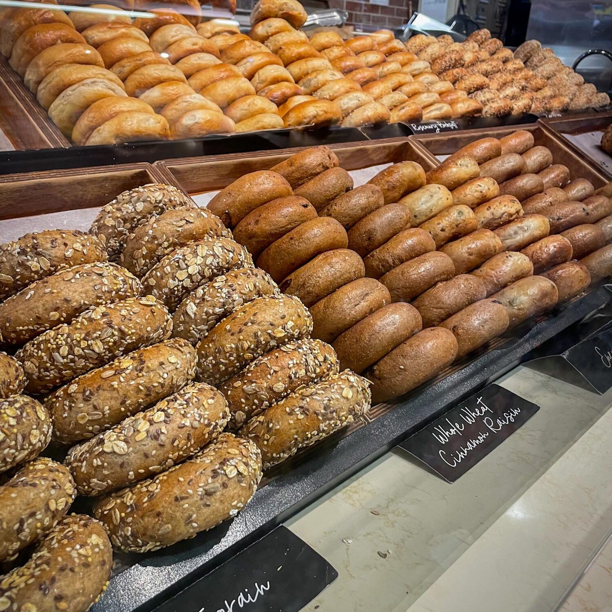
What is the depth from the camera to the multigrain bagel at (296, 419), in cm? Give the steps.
Edges: (256, 445), (368, 381)
Actual size parallel to the image plane ≈ 9.9 cm
Apparent size = √((368 − 256)² + (445 − 381)²) = 129 px
Focal length ≈ 530 px
Depth = focal length × actual size ÷ apparent size = 530 × 9.9 ÷ 129 = 40.7 cm
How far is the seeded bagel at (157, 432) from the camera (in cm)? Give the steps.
Edges: (75, 483), (227, 402)
Actual size parallel to the image plane ≈ 11.4 cm
Apparent size = √((227 − 75)² + (483 − 402)²) = 172 px
Depth = focal length × actual size ÷ apparent size = 530 × 11.4 ÷ 172 = 35.1 cm
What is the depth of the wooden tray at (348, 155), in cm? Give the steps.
Edges: (165, 178), (429, 153)
Actual size parallel to the image plane ≈ 33.1 cm
Apparent size = √((429 − 165)² + (178 − 153)²) = 265 px
Depth = focal length × actual size ÷ apparent size = 530 × 33.1 ÷ 265 = 66.2 cm
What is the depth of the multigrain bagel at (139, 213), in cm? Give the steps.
Edges: (108, 257), (189, 197)
Actual size parallel to the image plane ≈ 9.2 cm
Apparent size = √((189 − 108)² + (257 − 197)²) = 101 px
Depth = focal length × actual size ÷ apparent size = 530 × 9.2 ÷ 101 = 48.3 cm
